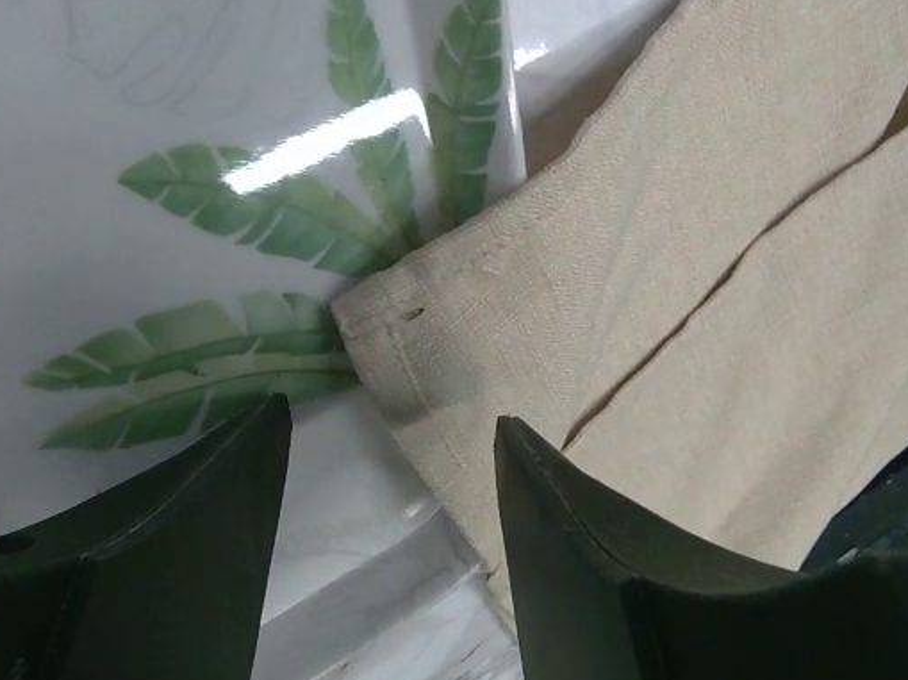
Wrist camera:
Input: Give the lateral move that would center the gripper on the cloth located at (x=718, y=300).
Output: 4.2 inches to the right
Input: From where this photo was taken, how far away is the cloth?
Output: 8.9 inches
